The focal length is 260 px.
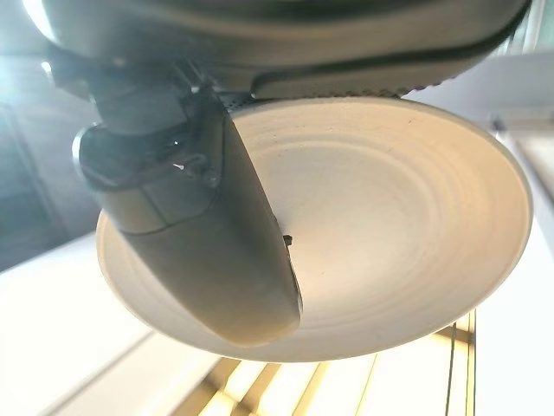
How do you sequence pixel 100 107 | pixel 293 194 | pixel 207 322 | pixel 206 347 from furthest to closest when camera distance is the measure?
1. pixel 206 347
2. pixel 293 194
3. pixel 207 322
4. pixel 100 107

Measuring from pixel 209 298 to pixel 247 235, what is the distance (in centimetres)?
2.0

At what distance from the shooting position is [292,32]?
0.053 metres

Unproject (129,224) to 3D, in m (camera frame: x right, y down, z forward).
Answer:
(-0.026, 0.001, 0.046)

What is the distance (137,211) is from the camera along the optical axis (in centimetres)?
4.3

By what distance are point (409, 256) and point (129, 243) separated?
15.9 centimetres

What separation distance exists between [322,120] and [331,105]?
0.055 feet

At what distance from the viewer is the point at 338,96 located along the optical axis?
6.2 centimetres

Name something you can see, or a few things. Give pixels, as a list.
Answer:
- plate [389, 225]

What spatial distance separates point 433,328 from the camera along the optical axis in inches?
7.11

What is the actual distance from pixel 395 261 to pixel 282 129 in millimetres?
119

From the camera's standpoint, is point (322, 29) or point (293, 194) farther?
point (293, 194)

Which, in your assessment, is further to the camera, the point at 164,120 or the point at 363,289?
the point at 363,289

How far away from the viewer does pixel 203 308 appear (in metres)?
0.065

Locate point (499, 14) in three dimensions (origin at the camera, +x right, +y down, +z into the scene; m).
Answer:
(0.038, -0.034, 0.044)

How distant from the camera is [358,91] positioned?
2.40 inches

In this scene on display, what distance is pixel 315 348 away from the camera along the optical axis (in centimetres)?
20.5

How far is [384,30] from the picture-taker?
0.160 feet
